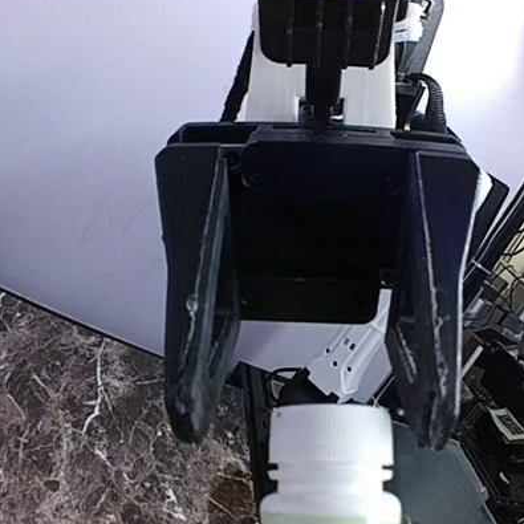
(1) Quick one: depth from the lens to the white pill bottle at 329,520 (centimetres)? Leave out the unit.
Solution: 7.4
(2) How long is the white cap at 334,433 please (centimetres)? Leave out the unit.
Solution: 2.4
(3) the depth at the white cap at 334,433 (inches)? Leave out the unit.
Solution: 3.2
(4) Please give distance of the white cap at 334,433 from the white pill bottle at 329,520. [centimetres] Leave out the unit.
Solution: 1.6
